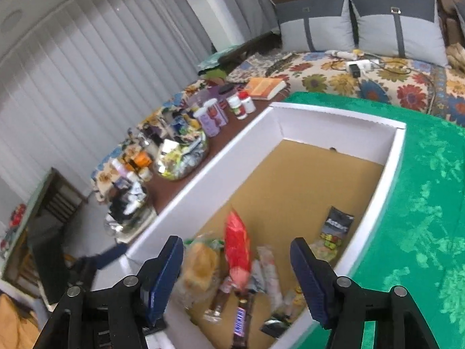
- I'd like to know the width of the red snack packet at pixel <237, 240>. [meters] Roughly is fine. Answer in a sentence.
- The real-world width of the red snack packet at pixel <237, 240> is close to 0.04 m.
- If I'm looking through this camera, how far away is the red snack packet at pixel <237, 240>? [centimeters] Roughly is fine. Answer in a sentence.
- The distance from the camera to the red snack packet at pixel <237, 240> is 31 cm.
